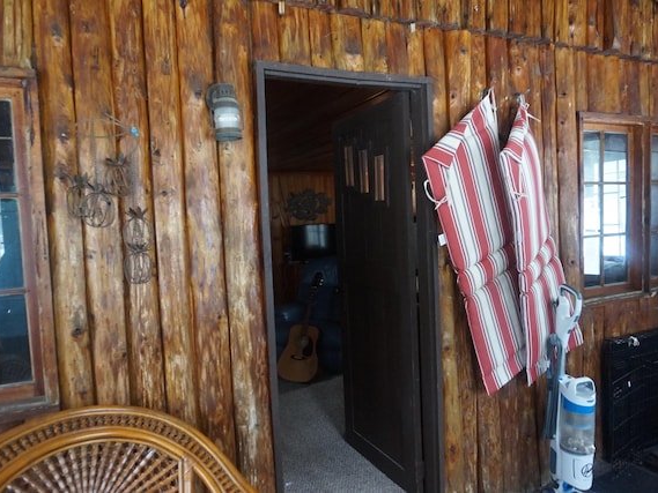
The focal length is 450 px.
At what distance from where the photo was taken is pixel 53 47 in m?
1.55

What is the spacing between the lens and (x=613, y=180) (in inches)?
111

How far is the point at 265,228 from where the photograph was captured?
1.84 m

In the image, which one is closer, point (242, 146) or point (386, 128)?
point (242, 146)

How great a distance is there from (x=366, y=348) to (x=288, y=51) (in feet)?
5.70

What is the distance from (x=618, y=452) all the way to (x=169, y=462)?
2.66 m

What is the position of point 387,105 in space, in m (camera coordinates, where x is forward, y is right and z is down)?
(2.32, 0.31, -0.73)

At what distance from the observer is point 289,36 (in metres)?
1.88

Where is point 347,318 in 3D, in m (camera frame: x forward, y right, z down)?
(2.92, 0.12, 0.47)

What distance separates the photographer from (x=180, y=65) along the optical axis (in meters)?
1.71

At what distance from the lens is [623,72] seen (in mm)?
2714

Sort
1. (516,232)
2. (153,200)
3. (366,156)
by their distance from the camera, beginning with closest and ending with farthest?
1. (153,200)
2. (516,232)
3. (366,156)

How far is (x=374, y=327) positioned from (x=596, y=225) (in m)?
1.54

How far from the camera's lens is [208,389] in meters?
1.79

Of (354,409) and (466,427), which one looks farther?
(354,409)

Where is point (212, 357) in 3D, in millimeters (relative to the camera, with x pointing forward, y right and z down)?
(1795, -471, 447)

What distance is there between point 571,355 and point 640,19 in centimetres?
210

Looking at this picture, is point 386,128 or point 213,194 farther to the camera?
point 386,128

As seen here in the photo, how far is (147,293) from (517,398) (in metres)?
1.99

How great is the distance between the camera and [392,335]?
8.14 feet

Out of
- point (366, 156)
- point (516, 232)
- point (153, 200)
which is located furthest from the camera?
point (366, 156)

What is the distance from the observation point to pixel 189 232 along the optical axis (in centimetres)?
174

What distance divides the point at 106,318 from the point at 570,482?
2.21 meters
